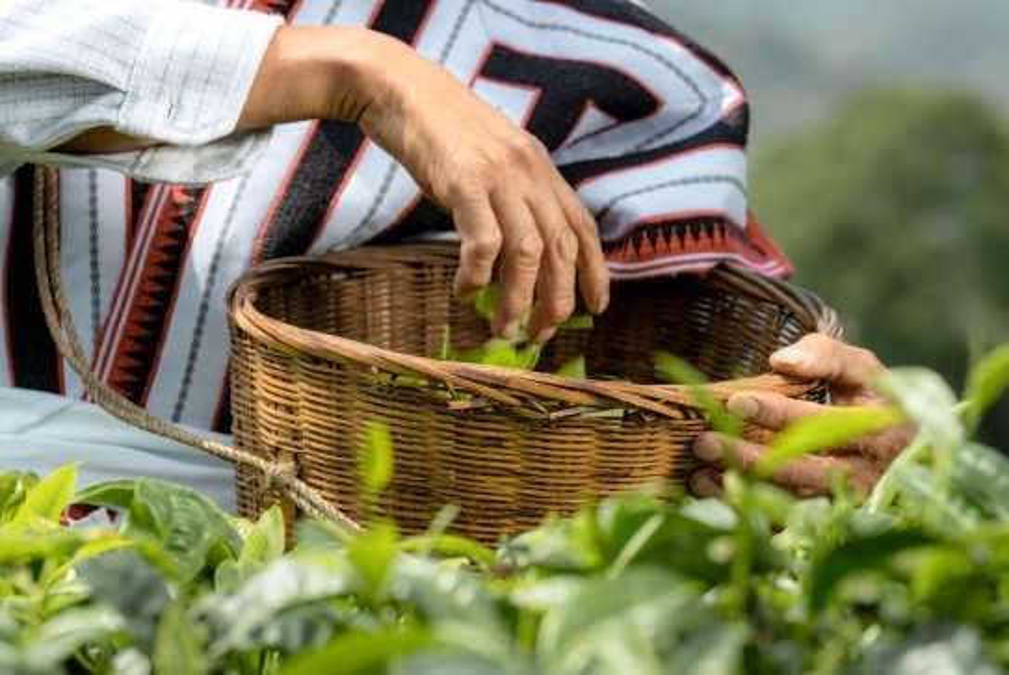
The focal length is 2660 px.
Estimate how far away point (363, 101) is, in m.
1.362
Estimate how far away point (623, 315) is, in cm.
161.0
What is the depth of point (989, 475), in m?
0.890
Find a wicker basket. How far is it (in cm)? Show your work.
Location: (485, 411)
Edge pixels: (235, 395), (820, 383)
Apparent size = sqrt((820 - 235)^2 + (395 - 383)^2) = 585 px
Physical size ≈ 28.9 cm
Depth = focal length * physical size / apparent size = 2660 * 28.9 / 585 = 131.4 cm
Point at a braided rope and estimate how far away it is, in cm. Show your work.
Location: (110, 395)
Edge pixels: (32, 212), (348, 529)
Apparent size = sqrt((348 - 32)^2 + (529 - 212)^2) = 448 px
Physical size ≈ 23.9 cm
Depth = focal length * physical size / apparent size = 2660 * 23.9 / 448 = 141.9 cm
